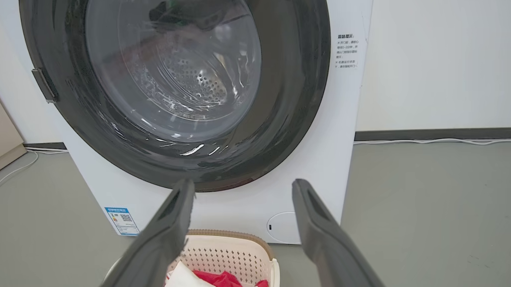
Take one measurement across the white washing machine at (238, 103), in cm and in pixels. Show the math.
Actual size ≈ 53.3 cm
Edge pixels: (52, 103), (357, 103)
Size in pixels = 357 − 52 = 305 px
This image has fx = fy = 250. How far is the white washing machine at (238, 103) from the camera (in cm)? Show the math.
Distance from the camera = focal length × actual size / size in pixels = 250 × 53.3 / 305 = 43.7 cm
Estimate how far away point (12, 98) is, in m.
1.025
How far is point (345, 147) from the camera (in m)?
0.431
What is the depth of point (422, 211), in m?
0.651
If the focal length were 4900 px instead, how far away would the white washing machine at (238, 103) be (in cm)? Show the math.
Distance from the camera = focal length × actual size / size in pixels = 4900 × 53.3 / 305 = 856.3 cm
